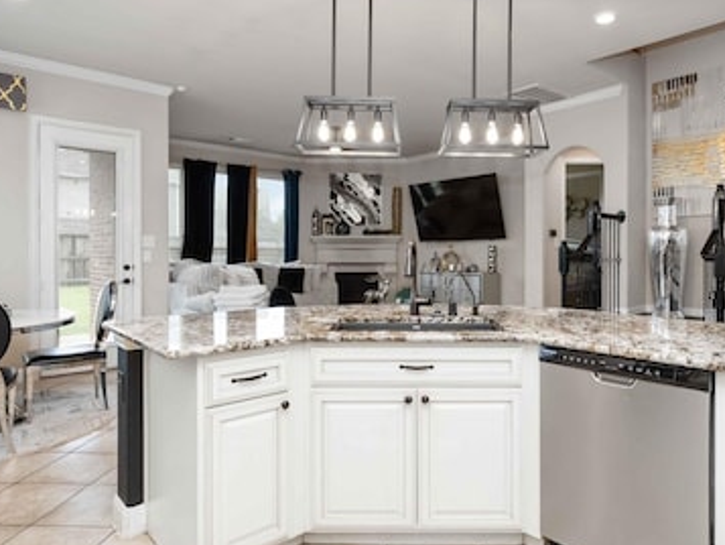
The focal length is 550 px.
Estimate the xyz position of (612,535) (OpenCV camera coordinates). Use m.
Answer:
(0.88, 0.91, 1.85)

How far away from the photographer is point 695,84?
15.8 feet

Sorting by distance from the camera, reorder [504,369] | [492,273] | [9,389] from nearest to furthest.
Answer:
1. [504,369]
2. [9,389]
3. [492,273]

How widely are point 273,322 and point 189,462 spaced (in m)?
0.70

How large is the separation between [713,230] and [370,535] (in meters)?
4.04

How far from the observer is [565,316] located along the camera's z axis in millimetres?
2598

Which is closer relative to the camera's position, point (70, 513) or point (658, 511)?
point (658, 511)

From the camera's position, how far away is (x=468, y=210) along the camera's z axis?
318 inches

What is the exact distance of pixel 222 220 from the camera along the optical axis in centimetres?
871

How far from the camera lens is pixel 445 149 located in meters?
2.70

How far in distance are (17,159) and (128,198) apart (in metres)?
0.90

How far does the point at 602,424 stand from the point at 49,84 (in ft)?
17.3

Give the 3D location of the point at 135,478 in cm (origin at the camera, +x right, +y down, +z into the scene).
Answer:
(-94, 87, 249)

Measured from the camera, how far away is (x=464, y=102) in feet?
8.55

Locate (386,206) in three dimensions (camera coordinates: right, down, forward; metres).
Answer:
(0.48, -1.17, 9.54)

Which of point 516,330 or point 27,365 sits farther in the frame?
point 27,365

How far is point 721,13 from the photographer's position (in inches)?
134

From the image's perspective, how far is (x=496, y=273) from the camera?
7931 millimetres

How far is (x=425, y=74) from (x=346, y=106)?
267cm

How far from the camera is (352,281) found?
367 inches

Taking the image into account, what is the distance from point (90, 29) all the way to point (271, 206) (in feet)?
16.8

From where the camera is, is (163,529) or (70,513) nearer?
(163,529)

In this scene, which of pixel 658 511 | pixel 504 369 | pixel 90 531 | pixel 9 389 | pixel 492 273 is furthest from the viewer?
pixel 492 273
